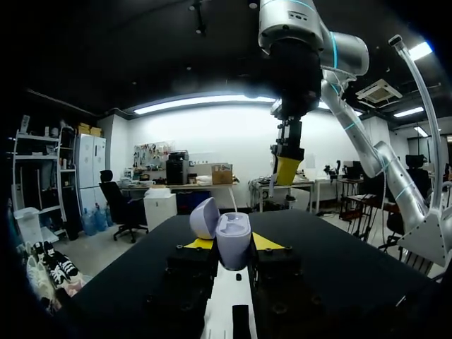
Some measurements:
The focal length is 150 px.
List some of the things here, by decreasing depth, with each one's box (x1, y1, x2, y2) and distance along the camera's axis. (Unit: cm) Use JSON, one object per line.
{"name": "black coffee machine", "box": [166, 150, 189, 185], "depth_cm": 263.1}
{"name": "cardboard box", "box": [212, 164, 233, 185], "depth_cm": 252.3}
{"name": "white cabinet", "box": [143, 194, 177, 231], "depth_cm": 198.9}
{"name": "black office chair", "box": [100, 170, 148, 243], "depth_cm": 181.8}

